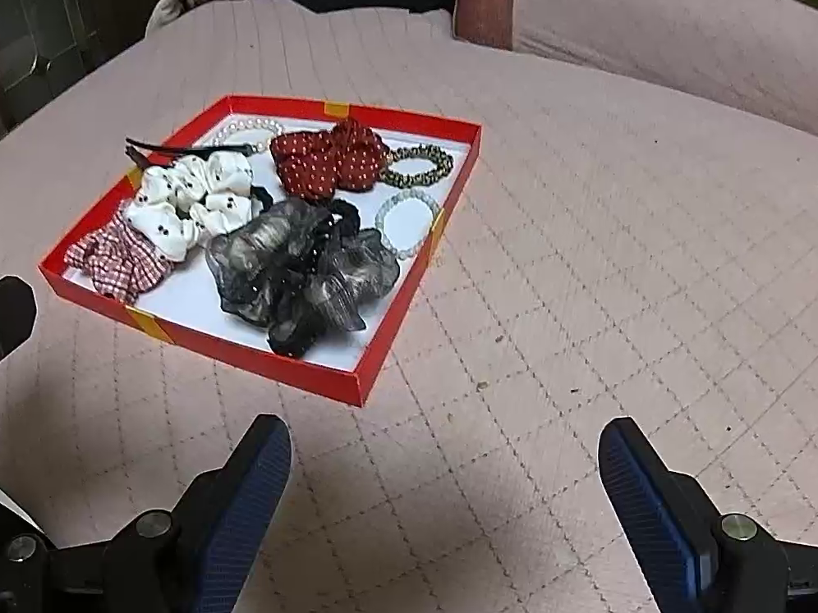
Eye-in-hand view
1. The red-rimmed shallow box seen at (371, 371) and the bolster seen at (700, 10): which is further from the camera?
the bolster
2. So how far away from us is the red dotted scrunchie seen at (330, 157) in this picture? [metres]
roughly 0.344 m
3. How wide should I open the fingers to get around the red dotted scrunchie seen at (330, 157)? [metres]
roughly 0.083 m
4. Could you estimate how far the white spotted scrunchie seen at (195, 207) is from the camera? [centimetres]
roughly 30.3 cm
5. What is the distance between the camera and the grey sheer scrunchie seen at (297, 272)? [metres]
roughly 0.255 m
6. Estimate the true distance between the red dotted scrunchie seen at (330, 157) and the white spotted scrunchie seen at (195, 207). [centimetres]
roughly 10.2 cm
